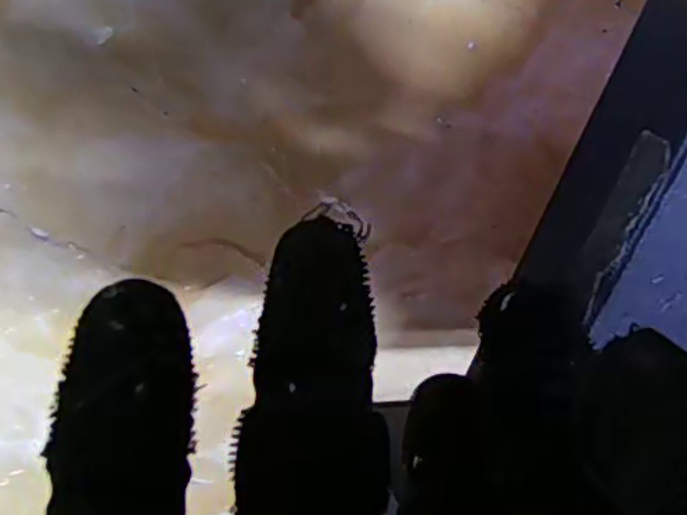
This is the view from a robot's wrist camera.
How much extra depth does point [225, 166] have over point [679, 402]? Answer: 4.4 inches
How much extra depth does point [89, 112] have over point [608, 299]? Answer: 1.4 inches
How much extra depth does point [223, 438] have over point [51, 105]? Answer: 2.9 inches
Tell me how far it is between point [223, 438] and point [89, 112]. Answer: 4.3 inches
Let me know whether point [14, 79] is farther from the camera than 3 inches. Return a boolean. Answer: true
